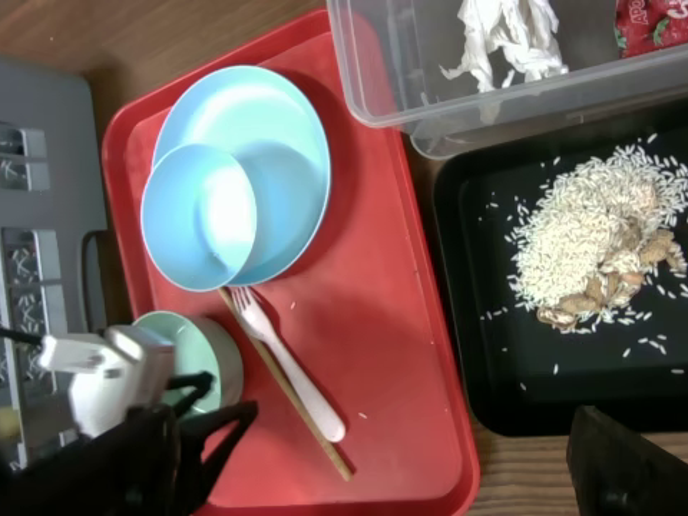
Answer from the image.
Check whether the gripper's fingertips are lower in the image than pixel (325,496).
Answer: No.
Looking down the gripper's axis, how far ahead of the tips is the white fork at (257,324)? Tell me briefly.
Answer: It's 26.7 cm.
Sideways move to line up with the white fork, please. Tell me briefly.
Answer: Should be 10.1 cm to the left.
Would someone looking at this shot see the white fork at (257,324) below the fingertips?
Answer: No.
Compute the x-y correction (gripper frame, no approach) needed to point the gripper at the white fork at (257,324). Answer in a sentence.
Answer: The gripper should go 10.1 cm to the left and 14.8 cm down.
